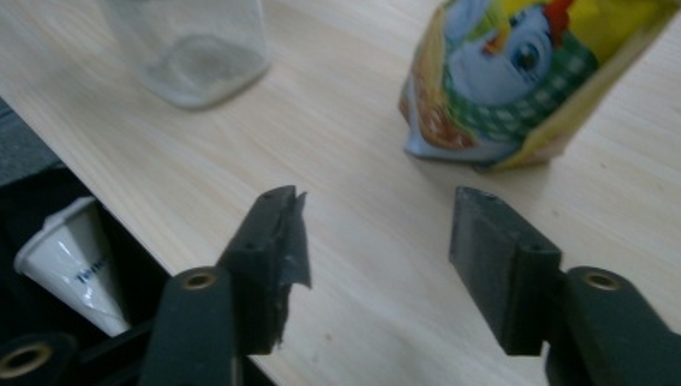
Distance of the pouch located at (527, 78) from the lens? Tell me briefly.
I'd estimate 11.7 centimeters.

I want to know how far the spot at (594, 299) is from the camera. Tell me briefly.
The spot at (594, 299) sits about 6.1 centimeters away.

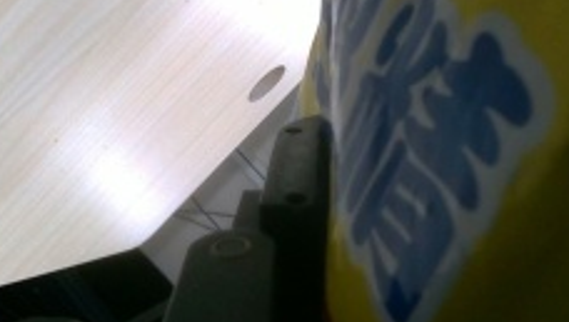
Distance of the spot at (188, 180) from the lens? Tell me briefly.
I'd estimate 60.8 centimeters.

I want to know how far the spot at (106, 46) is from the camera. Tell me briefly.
The spot at (106, 46) sits about 29.5 centimeters away.

